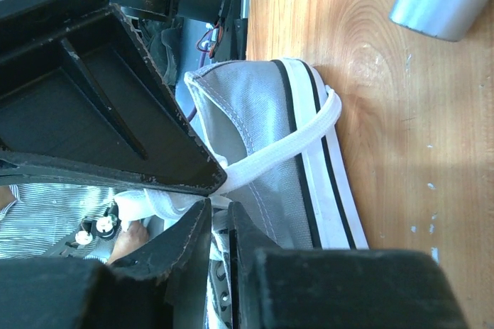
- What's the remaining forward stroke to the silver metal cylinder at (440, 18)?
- approx. 14mm
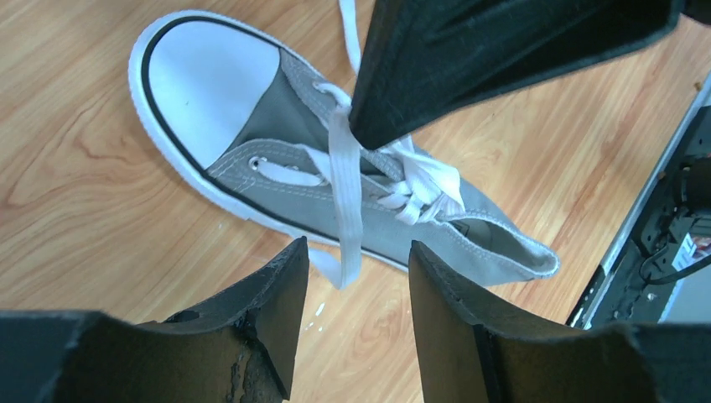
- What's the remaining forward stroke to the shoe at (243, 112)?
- approx. 61mm
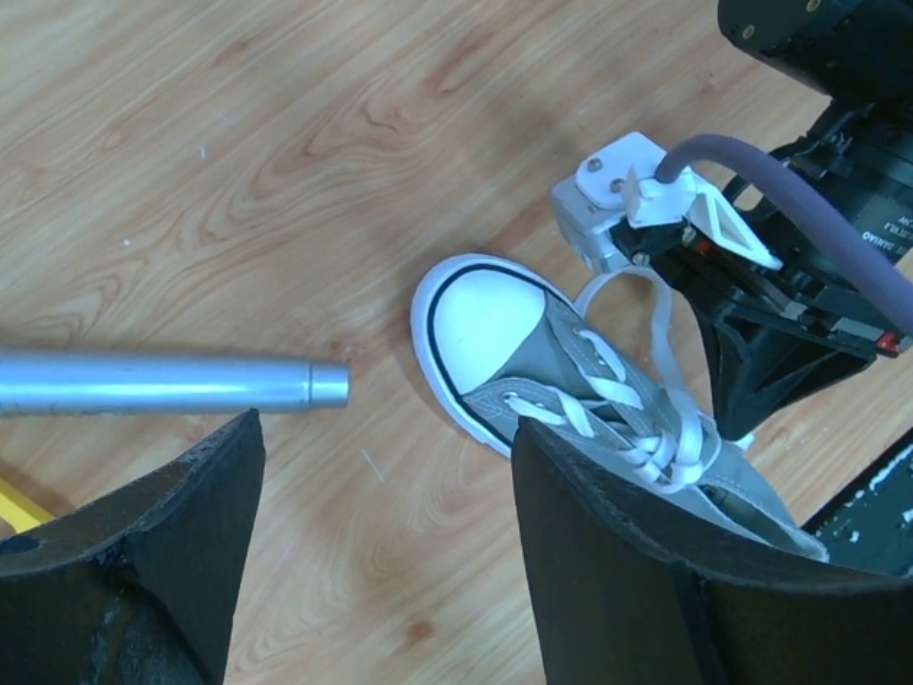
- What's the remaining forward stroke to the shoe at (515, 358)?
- approx. 123mm
